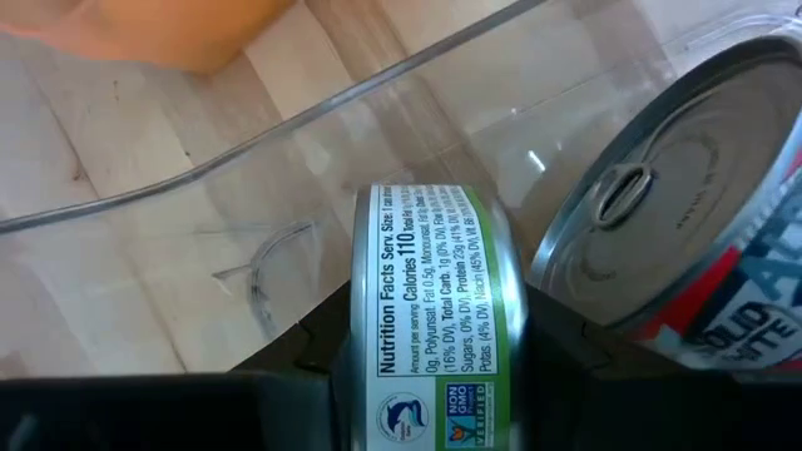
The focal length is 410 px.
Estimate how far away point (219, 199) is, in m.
0.165
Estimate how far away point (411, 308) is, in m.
0.071
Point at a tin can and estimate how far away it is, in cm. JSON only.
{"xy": [439, 306], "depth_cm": 7.2}
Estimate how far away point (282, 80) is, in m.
0.158
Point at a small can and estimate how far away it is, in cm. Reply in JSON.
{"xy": [669, 254], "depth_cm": 8.3}
